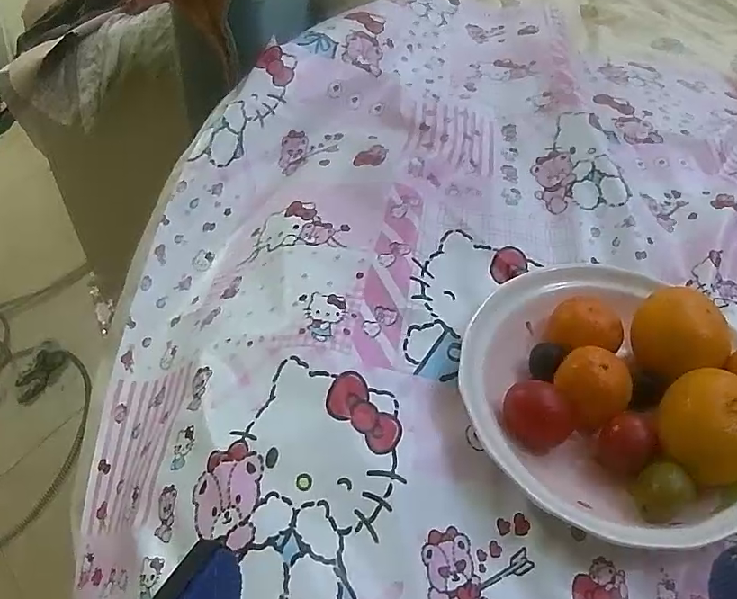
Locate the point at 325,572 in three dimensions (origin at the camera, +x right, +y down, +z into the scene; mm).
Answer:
(-21, 111, 210)

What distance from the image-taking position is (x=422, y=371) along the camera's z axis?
30.0 centimetres

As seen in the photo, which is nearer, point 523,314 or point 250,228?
point 523,314

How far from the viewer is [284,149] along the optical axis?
45.5 centimetres

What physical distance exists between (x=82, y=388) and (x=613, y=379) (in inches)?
38.00

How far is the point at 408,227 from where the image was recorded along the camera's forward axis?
381 mm

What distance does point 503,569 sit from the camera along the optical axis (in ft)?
0.722

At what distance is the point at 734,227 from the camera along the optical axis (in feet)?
1.293

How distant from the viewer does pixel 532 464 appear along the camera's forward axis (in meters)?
0.258

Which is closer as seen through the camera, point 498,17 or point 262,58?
point 262,58

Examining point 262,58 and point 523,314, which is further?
point 262,58

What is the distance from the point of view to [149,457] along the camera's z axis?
285mm

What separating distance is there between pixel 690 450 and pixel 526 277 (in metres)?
0.147

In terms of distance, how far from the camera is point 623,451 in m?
0.248

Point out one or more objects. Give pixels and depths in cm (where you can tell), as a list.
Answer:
- white plate (484, 339): 30.6 cm
- fruits (651, 397)

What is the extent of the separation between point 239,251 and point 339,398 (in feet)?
0.534

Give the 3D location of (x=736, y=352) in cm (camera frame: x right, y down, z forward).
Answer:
(20.9, 2.4, 26.6)

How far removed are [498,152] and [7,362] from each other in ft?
3.568
